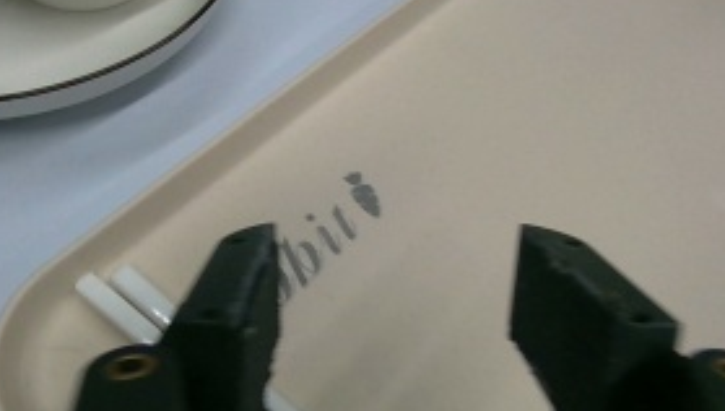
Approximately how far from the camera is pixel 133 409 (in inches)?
2.34

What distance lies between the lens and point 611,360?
0.07 metres

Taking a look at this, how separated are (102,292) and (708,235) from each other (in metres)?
0.21

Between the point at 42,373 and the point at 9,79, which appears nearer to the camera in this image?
the point at 42,373

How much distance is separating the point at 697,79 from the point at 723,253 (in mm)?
92

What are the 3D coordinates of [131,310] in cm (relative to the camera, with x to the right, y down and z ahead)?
(-7.2, 3.3, 17.2)

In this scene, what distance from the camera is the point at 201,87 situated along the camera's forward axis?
0.23 m

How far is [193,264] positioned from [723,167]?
0.684 ft

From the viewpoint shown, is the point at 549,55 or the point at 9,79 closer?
the point at 9,79

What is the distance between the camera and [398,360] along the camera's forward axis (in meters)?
0.17

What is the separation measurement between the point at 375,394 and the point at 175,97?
141 mm

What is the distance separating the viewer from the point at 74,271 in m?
0.17

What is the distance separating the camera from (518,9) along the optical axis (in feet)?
0.90

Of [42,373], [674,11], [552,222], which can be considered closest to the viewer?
[42,373]

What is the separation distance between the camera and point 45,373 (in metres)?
0.16

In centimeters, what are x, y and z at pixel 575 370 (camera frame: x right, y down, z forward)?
(3.0, 2.3, 7.8)

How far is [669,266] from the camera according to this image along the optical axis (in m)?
0.20

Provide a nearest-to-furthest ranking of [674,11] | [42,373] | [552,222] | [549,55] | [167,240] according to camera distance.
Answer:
[42,373]
[167,240]
[552,222]
[549,55]
[674,11]

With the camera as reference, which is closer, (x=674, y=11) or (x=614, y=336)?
(x=614, y=336)

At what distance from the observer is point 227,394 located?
0.07 metres

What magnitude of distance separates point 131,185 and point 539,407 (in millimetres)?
156

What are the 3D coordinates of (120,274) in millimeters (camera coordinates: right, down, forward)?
(-78, 22, 178)

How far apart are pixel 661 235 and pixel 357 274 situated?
0.11 metres
